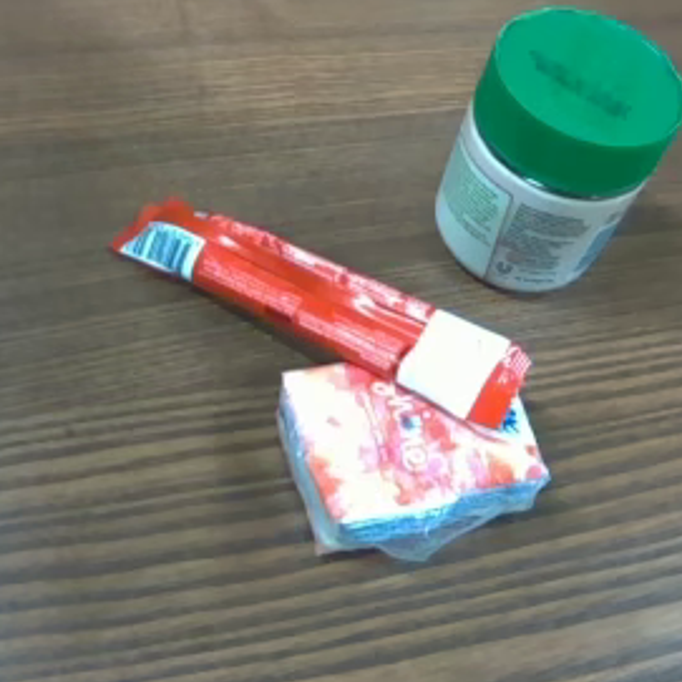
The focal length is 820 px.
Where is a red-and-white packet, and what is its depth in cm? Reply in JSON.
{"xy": [388, 333], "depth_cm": 25.5}
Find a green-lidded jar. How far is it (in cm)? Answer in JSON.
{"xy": [580, 109], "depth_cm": 25.4}
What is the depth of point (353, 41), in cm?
37.9
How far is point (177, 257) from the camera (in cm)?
28.2
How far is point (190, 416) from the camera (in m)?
0.265
